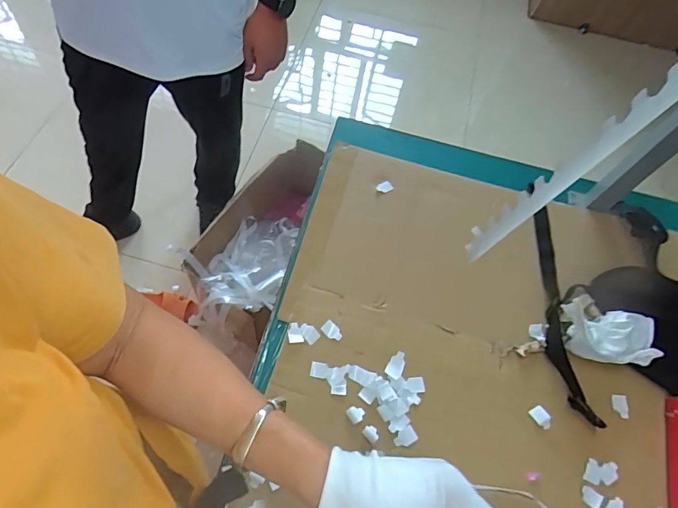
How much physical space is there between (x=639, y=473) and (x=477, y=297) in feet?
0.84

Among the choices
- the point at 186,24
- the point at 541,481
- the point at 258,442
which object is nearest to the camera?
the point at 258,442

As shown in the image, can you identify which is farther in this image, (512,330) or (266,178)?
(266,178)

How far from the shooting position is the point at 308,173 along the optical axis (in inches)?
52.57

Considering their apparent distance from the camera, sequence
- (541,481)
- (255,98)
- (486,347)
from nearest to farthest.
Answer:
1. (541,481)
2. (486,347)
3. (255,98)

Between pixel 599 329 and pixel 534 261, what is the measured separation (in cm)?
11.0

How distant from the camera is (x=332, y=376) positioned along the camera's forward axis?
0.54 m

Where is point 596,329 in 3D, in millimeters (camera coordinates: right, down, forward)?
(308, 90, 551)

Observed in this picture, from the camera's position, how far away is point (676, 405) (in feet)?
1.75

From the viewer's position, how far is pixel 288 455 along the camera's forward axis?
0.972 ft

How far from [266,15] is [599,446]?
0.82 meters

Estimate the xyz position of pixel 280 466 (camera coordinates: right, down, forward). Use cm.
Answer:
(-4.2, 14.6, 29.7)

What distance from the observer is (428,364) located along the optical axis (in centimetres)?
55.5

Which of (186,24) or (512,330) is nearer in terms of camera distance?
(512,330)

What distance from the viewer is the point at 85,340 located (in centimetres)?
26.4

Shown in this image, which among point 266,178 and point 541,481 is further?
point 266,178

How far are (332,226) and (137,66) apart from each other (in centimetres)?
44.5

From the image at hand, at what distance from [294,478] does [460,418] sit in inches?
11.97

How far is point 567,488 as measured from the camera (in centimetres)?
51.0

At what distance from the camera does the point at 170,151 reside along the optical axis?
1209mm

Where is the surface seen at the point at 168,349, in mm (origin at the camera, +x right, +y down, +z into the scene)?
(-133, 74, 326)

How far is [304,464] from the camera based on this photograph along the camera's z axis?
0.961 ft

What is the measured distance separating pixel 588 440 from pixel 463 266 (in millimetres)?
253
